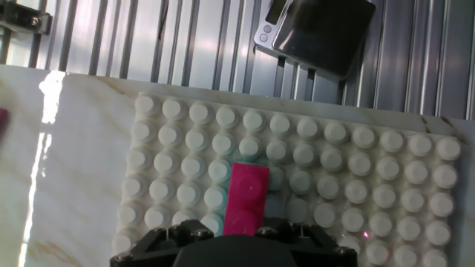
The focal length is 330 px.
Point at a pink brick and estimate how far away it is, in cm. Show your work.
Position in the image: (247, 194)
Edges: (227, 197), (265, 203)
Size in the image = √((265 − 227)² + (203 − 197)²) = 38 px
Physical size ≈ 3.0 cm
Depth = focal length × physical size / size in the image = 330 × 3.0 / 38 = 26.1 cm
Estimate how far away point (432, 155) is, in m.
0.39
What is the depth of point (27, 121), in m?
0.43
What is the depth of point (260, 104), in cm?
42.7
